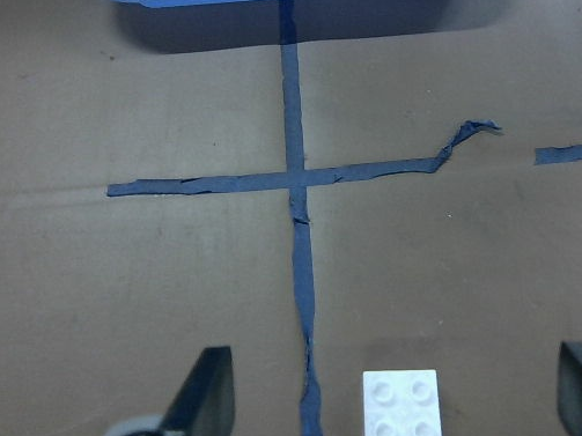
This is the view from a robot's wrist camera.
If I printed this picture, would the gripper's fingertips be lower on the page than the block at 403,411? No.
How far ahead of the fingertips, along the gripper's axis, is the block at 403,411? 5.7 cm.
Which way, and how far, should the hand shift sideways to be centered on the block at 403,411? 0.8 cm right.
